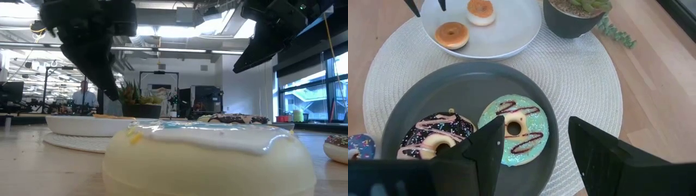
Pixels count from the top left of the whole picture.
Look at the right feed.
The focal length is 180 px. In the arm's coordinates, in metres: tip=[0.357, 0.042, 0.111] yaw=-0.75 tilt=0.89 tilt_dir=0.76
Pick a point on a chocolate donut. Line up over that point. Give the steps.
Chocolate donut: pixel (437, 135)
Where the gripper would land: (525, 157)
Error right in the picture ~ -0.093 m
Error up in the picture ~ 0.019 m
Picture right, in the arm's axes = (cos(yaw), sin(yaw)) = (cos(-0.75), sin(-0.75)) = (0.732, -0.682)
Picture up, in the arm's axes = (-sin(yaw), cos(yaw)) = (0.682, 0.732)
Move = error right * picture right + error up * picture up = -0.093 * (0.732, -0.682) + 0.019 * (0.682, 0.732) = (-0.055, 0.077) m
Goal = tip + move = (0.357, 0.042) + (-0.055, 0.077) = (0.302, 0.119) m
Distance to move = sqrt((-0.055)**2 + 0.077**2) = 0.095 m
Lined up to begin with (within 0.02 m)? 0.095 >= 0.02, so no
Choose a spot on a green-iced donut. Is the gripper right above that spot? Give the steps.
Green-iced donut: pixel (513, 129)
Where the gripper would land: (525, 157)
Error right in the picture ~ -0.014 m
Error up in the picture ~ 0.034 m
Picture right, in the arm's axes = (cos(yaw), sin(yaw)) = (cos(-0.75), sin(-0.75)) = (0.732, -0.682)
Picture up, in the arm's axes = (-sin(yaw), cos(yaw)) = (0.682, 0.732)
Move = error right * picture right + error up * picture up = -0.014 * (0.732, -0.682) + 0.034 * (0.682, 0.732) = (0.013, 0.034) m
Goal = tip + move = (0.357, 0.042) + (0.013, 0.034) = (0.370, 0.076) m
Distance to move = sqrt(0.013**2 + 0.034**2) = 0.036 m
Lined up (within 0.02 m)? 0.036 >= 0.02, so no
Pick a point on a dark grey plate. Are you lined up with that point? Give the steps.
Dark grey plate: pixel (419, 103)
Where the gripper would land: (525, 157)
Error right in the picture ~ -0.133 m
Error up in the picture ~ 0.066 m
Picture right, in the arm's axes = (cos(yaw), sin(yaw)) = (cos(-0.75), sin(-0.75)) = (0.732, -0.682)
Picture up, in the arm's axes = (-sin(yaw), cos(yaw)) = (0.682, 0.732)
Move = error right * picture right + error up * picture up = -0.133 * (0.732, -0.682) + 0.066 * (0.682, 0.732) = (-0.052, 0.139) m
Goal = tip + move = (0.357, 0.042) + (-0.052, 0.139) = (0.305, 0.181) m
Distance to move = sqrt((-0.052)**2 + 0.139**2) = 0.148 m
Lined up (within 0.02 m)? 0.148 >= 0.02, so no
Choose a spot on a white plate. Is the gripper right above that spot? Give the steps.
White plate: pixel (510, 27)
Where the gripper would land: (525, 157)
Error right in the picture ~ -0.022 m
Error up in the picture ~ 0.222 m
Picture right, in the arm's axes = (cos(yaw), sin(yaw)) = (cos(-0.75), sin(-0.75)) = (0.732, -0.682)
Picture up, in the arm's axes = (-sin(yaw), cos(yaw)) = (0.682, 0.732)
Move = error right * picture right + error up * picture up = -0.022 * (0.732, -0.682) + 0.222 * (0.682, 0.732) = (0.135, 0.178) m
Goal = tip + move = (0.357, 0.042) + (0.135, 0.178) = (0.492, 0.220) m
Distance to move = sqrt(0.135**2 + 0.178**2) = 0.223 m
Lined up (within 0.02 m)? 0.223 >= 0.02, so no
